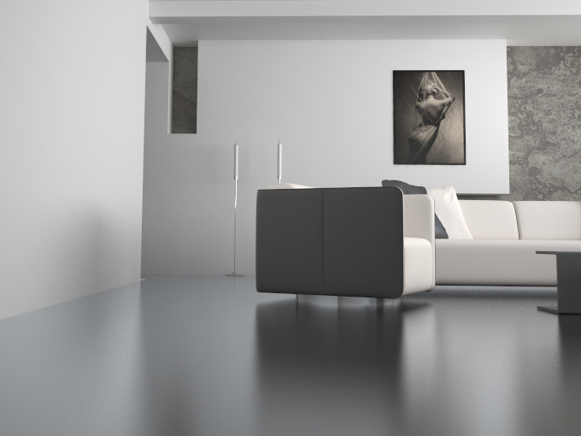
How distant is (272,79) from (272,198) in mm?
3740

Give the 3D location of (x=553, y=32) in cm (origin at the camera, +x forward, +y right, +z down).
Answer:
(777, 267, -189)

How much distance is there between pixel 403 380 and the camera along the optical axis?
1962 mm

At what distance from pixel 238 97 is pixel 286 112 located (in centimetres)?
54

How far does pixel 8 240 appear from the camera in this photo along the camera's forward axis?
3.26m

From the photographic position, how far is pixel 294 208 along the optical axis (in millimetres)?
4414

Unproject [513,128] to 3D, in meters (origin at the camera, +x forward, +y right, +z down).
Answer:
(8.26, 2.39, -0.97)

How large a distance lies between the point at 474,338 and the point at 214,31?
5502 millimetres

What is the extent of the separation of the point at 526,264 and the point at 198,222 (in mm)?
3576

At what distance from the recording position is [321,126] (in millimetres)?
7950

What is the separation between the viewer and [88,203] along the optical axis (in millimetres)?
4635

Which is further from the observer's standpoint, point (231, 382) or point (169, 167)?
point (169, 167)

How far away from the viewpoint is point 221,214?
7901mm

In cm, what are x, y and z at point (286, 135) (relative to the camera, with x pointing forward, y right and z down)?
(794, -4, -87)

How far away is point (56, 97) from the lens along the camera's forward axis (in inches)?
154

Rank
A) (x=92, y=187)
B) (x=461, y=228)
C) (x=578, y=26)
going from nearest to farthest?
1. (x=92, y=187)
2. (x=461, y=228)
3. (x=578, y=26)

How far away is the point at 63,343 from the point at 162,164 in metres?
5.53

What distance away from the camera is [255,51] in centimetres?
796

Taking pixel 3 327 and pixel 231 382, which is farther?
pixel 3 327

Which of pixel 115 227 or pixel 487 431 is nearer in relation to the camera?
pixel 487 431

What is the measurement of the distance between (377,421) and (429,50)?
695cm

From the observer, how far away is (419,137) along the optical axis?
7.95 metres

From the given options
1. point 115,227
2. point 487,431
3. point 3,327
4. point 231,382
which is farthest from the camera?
point 115,227
